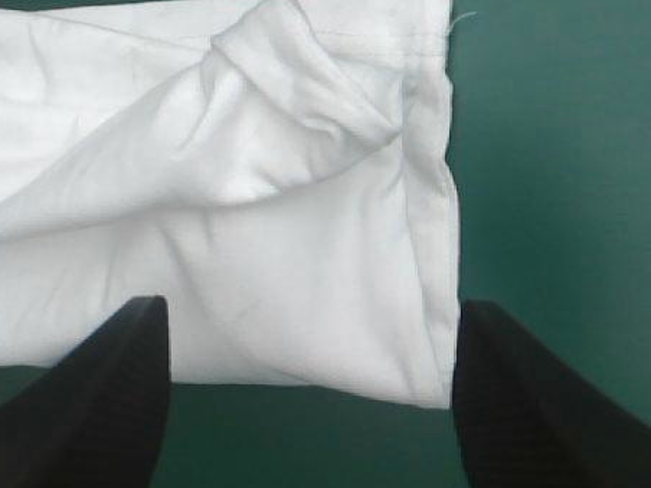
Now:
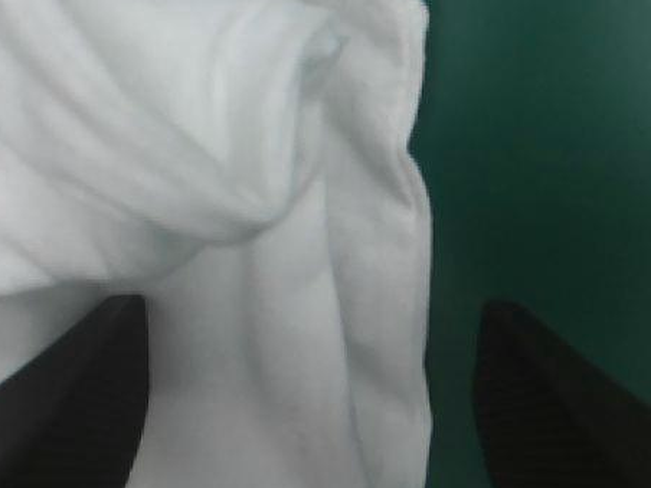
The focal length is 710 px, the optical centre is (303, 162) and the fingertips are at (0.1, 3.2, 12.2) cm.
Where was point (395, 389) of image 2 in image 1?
[440, 312]
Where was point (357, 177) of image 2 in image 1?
[413, 183]
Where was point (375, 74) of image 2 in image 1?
[425, 119]
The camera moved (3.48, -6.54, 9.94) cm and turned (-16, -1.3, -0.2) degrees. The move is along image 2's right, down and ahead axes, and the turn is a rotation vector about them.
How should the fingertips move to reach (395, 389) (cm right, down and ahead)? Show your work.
In image 1: (440, 312)
Lens distortion: small
Without the rotation = (440, 312) rotated by (16, 1.3, 0.2) degrees = (454, 112)
Disparity in y = 112 - 389 = -277 px
Pixels from centre = 112 - 162 = -50 px
Depth = (focal length × move down - pixels from centre × move ahead) / disparity = (710 × (-6.54) - (-50) × 9.94) / (-277) = (-4643.4 - (-497)) / (-277) = -4146.4 / (-277) = 15.0 cm
Right of the camera = (x - centre x) × depth / focal length = (395 - 303) × 15.0 / 710 = 1.9 cm
Down from the camera = (y - centre y) × depth / focal length = (389 - 162) × 15.0 / 710 = 4.8 cm
From the fingertips = (right, down, depth) - fingertips = (1.9, 4.8, 15.0) - (0.1, 3.2, 12.2) = (1.8, 1.6, 2.8) cm
Would closing now pinch that exact spot? no
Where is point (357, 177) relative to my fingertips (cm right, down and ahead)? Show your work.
In image 1: (413, 183)
Lens distortion: small
Without the rotation = (413, 183) rotated by (16, 1.3, 0.2) degrees = (434, -19)
Disparity in y = -19 - 177 = -196 px
Pixels from centre = -19 - 162 = -181 px
Depth = (focal length × move down - pixels from centre × move ahead) / disparity = (710 × (-6.54) - (-181) × 9.94) / (-196) = (-4643.4 - (-1799.14)) / (-196) = -2844.26 / (-196) = 14.5 cm
Right of the camera = (x - centre x) × depth / focal length = (357 - 303) × 14.5 / 710 = 1.1 cm
Down from the camera = (y - centre y) × depth / focal length = (177 - 162) × 14.5 / 710 = 0.3 cm
From the fingertips = (right, down, depth) - fingertips = (1.1, 0.3, 14.5) - (0.1, 3.2, 12.2) = (1.0, -2.9, 2.3) cm
Would closing now pinch that exact spot? no
